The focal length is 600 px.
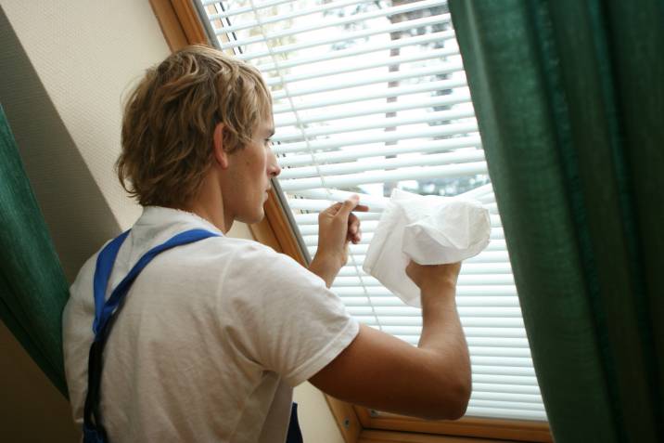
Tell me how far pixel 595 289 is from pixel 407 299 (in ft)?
1.28

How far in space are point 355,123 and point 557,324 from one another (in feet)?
2.28

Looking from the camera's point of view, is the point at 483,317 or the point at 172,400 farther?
the point at 483,317

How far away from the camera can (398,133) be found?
1447 millimetres

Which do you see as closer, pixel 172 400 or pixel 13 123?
pixel 172 400

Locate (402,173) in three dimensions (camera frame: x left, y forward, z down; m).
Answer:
(-0.18, 1.49, -0.12)

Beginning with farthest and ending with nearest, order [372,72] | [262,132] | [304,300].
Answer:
[372,72], [262,132], [304,300]

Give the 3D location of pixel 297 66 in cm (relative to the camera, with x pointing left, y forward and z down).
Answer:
(9, 149, -39)

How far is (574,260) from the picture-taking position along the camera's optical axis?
1.01 meters

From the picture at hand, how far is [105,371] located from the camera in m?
1.01

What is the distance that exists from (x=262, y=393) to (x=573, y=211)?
625mm

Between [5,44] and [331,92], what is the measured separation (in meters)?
0.73

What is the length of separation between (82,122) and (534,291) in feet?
3.18

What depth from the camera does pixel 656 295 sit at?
1.02 m

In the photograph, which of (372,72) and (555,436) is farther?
(372,72)

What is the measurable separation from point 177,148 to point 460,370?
647mm

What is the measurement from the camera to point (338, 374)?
92cm

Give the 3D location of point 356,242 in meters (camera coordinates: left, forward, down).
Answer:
(-0.06, 1.40, 0.05)

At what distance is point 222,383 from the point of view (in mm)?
962

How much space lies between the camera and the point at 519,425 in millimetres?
1827

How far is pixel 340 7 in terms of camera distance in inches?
53.5

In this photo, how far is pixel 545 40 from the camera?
91 centimetres

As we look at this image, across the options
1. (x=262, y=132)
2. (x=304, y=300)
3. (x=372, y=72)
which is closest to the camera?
(x=304, y=300)
